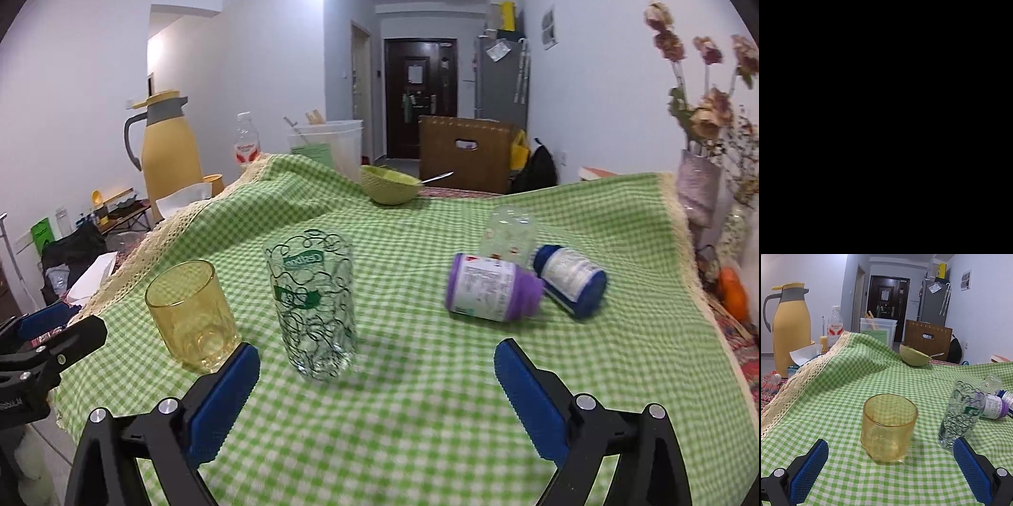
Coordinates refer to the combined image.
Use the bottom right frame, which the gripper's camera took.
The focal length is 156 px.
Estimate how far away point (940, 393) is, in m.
0.451
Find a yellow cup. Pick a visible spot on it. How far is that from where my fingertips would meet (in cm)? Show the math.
Where the fingertips would meet: at (889, 436), depth ≈ 13.1 cm
Yellow cup: at (888, 428), depth ≈ 18.2 cm
Forward = object depth − fingertip depth = 18.2 − 13.1 = 5.1 cm
Right of the fingertips ≈ -0.2 cm
Down from the fingertips ≈ 0.4 cm
Distance = √(forward² + right² + down²) = √(5.1² + (-0.2)² + 0.4²) = 5.1 cm
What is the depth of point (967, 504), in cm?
15.9
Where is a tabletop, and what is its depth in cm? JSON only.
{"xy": [917, 504], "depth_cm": 16.7}
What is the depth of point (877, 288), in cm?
391.9
